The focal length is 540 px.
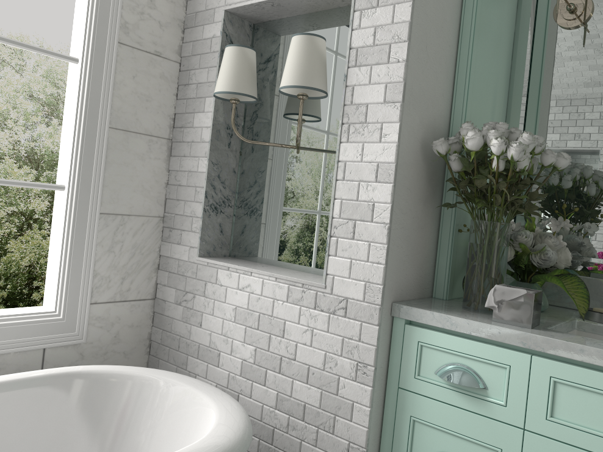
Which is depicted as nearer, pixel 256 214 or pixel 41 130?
pixel 256 214

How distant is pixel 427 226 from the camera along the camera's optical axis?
1.98m

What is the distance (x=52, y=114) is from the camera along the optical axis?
7.12 metres

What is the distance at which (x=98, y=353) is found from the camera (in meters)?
2.36

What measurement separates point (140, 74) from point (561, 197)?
72.9 inches

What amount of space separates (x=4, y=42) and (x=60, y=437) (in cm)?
143

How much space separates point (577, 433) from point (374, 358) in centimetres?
60

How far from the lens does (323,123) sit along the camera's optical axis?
2.19 metres

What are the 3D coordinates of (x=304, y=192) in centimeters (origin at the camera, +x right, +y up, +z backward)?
(1, 14, -224)

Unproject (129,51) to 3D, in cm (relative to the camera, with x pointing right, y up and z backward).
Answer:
(-75, 75, -230)

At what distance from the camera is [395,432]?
5.94ft

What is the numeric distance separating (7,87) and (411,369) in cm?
669

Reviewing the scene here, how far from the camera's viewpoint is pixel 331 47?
2.18 metres

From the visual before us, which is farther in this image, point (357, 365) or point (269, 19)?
point (269, 19)

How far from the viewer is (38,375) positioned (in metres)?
1.88

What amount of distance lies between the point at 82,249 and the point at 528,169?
1.75 meters

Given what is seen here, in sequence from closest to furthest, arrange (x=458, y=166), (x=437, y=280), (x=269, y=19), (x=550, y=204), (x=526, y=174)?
1. (x=526, y=174)
2. (x=458, y=166)
3. (x=437, y=280)
4. (x=550, y=204)
5. (x=269, y=19)

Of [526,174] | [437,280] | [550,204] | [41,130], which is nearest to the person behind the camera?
[526,174]

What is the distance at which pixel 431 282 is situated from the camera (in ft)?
6.70

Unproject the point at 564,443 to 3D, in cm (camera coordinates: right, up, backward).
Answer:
(71, -59, -149)

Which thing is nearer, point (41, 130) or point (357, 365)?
point (357, 365)

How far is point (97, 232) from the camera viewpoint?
7.49 feet

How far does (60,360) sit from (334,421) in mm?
1156
